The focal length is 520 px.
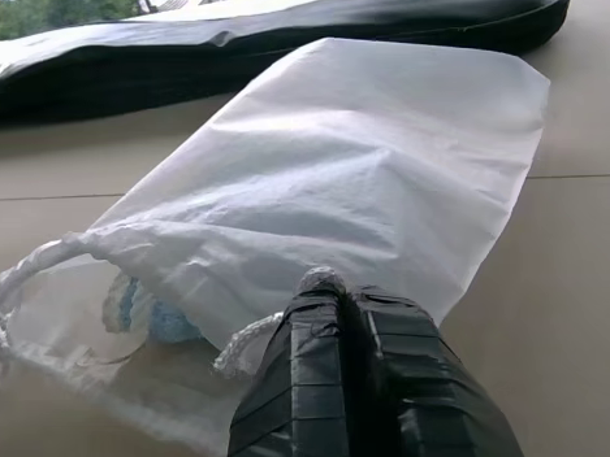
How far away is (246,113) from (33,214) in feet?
0.699

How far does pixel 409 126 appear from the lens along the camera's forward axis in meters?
0.224

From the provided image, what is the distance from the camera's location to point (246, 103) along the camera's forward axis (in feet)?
0.784

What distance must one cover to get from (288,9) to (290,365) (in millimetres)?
425

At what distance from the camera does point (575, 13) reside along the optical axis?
366 millimetres

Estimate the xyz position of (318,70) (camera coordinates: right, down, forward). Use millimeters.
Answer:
(6, -76, 251)

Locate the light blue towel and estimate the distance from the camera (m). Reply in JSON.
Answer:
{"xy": [152, 317], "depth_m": 0.169}

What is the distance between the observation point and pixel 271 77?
0.252 metres

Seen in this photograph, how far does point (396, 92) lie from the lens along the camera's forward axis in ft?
0.794

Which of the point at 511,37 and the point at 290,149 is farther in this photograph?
the point at 511,37

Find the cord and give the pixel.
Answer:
(250, 338)

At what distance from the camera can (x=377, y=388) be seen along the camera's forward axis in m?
0.066

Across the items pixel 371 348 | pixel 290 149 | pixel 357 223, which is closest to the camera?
pixel 371 348

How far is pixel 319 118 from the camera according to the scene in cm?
22.2

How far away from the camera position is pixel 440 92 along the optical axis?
24.3 centimetres

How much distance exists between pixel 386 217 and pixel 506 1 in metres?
0.282

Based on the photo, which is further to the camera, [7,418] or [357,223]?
[7,418]

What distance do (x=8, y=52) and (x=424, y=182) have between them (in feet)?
1.631

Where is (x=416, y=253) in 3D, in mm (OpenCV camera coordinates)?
(31, 7, 143)
